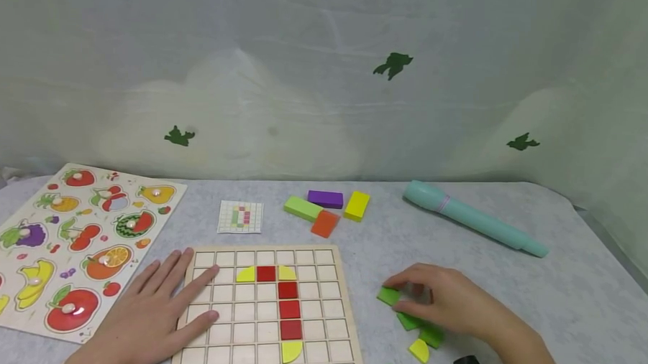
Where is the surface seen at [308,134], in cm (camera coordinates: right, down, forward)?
(-2.7, -8.8, 58.6)

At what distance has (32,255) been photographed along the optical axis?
43.8cm

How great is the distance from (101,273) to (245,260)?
0.632 ft

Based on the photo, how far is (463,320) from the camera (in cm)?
38.1

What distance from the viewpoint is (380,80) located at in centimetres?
51.4

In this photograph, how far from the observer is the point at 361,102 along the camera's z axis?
0.54 metres

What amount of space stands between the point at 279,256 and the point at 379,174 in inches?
11.28

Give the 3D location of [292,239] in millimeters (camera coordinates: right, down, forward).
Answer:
(-50, 99, 530)

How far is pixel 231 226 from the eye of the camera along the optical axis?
533mm

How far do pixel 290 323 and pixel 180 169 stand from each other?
0.36 meters

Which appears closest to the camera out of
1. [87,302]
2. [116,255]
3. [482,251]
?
[87,302]

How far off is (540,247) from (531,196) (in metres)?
0.15

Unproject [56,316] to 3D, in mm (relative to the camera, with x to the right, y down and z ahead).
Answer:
(-327, 182, 384)

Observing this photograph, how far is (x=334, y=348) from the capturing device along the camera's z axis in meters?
0.41

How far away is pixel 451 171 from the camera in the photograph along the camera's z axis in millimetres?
705

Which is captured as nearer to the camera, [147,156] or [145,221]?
[145,221]

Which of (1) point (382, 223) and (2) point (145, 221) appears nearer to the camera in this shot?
(2) point (145, 221)

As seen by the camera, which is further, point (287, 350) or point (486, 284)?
point (486, 284)

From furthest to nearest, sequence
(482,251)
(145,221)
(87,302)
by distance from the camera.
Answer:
(482,251)
(145,221)
(87,302)

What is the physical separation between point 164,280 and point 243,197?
19.9 cm

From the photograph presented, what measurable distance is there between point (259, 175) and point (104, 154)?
0.882 ft

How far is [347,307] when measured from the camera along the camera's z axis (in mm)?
457

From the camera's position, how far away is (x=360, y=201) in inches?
23.61
